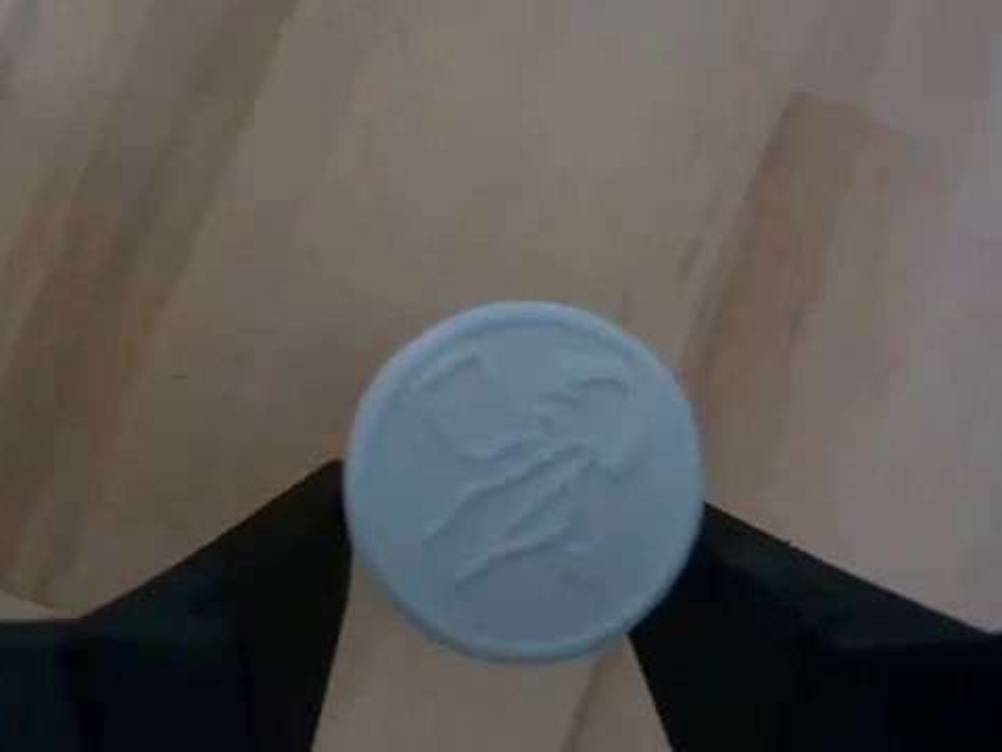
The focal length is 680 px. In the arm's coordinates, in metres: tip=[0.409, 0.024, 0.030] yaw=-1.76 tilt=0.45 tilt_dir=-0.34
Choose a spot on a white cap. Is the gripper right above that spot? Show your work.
White cap: at (527, 489)
Going straight down, the gripper lands at: (488, 500)
Error right in the picture: about -0.002 m
Error up in the picture: about 0.004 m
Picture right, in the arm's axes = (cos(yaw), sin(yaw)) = (cos(-1.76), sin(-1.76)) = (-0.188, -0.982)
Picture up, in the arm's axes = (-sin(yaw), cos(yaw)) = (0.982, -0.188)
Move = error right * picture right + error up * picture up = -0.002 * (-0.188, -0.982) + 0.004 * (0.982, -0.188) = (0.004, 0.001) m
New position = tip + move = (0.409, 0.024) + (0.004, 0.001) = (0.413, 0.025) m
Length of the move = sqrt(0.004^2 + 0.001^2) = 0.004 m
Lined up (within 0.02 m)? 0.004 < 0.02, so yes
